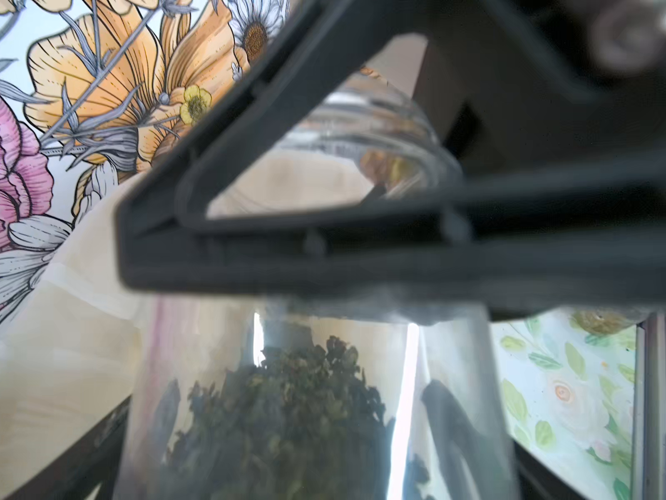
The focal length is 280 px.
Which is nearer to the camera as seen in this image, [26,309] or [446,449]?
[446,449]

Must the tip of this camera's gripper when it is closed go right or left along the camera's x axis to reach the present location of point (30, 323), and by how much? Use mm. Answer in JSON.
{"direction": "left", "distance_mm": 168}

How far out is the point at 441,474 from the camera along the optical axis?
0.093m

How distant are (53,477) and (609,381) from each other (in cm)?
67.0

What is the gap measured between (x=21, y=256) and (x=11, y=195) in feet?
0.242

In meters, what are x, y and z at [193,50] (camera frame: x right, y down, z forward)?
(-0.191, -0.256, 0.357)

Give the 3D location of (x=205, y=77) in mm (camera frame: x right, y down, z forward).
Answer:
(-190, -240, 390)

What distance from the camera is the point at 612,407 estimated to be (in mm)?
474

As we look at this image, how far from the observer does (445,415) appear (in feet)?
0.312

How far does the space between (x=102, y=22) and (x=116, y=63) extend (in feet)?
0.117

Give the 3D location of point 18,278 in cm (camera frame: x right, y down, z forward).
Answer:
(-38.1, 3.3, 29.5)

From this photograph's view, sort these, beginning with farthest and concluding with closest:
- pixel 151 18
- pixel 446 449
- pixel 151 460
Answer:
1. pixel 151 18
2. pixel 446 449
3. pixel 151 460

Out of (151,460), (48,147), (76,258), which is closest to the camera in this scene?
(151,460)

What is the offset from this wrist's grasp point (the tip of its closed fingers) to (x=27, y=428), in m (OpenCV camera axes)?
(-0.149, 0.041, 0.035)

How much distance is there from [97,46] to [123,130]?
0.283ft

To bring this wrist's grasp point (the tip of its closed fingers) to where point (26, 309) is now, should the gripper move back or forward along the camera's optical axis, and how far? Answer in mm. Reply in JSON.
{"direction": "forward", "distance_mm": 52}

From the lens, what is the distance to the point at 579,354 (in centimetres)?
51.7

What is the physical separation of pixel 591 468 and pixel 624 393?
13.8 centimetres

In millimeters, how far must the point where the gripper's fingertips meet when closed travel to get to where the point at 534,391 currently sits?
508

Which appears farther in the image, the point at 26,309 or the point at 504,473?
the point at 26,309

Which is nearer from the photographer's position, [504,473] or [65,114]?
[504,473]

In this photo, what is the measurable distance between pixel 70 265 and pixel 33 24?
0.229m

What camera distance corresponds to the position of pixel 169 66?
13.34 inches

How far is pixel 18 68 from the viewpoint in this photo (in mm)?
222

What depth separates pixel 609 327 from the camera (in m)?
0.525

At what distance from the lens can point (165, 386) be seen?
112 millimetres

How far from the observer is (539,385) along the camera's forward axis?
476 mm
